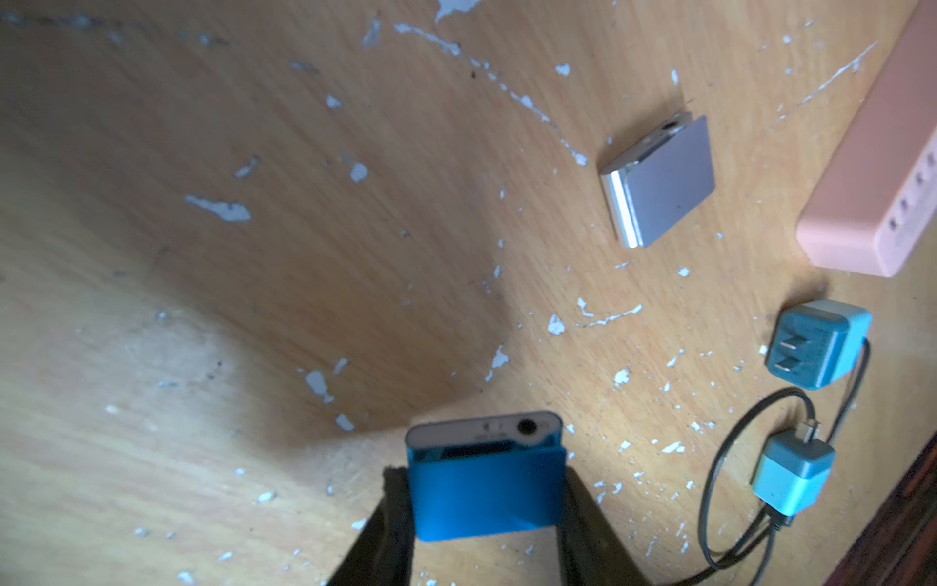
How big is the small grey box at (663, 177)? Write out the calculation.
True span: about 4.2 cm
Opposite edges: (612, 217), (709, 144)
Apparent span = sqrt((709 - 612)^2 + (217 - 144)^2) = 121 px
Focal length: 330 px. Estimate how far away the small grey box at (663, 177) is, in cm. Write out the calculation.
Distance from the camera = focal length * true span / apparent span = 330 * 4.2 / 121 = 11.5 cm
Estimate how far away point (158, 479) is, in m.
0.086
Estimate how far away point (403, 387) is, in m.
0.108
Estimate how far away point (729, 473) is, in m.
0.229
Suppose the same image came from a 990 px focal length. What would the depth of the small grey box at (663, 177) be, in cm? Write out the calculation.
Distance from the camera = focal length * true span / apparent span = 990 * 4.2 / 121 = 34.4 cm
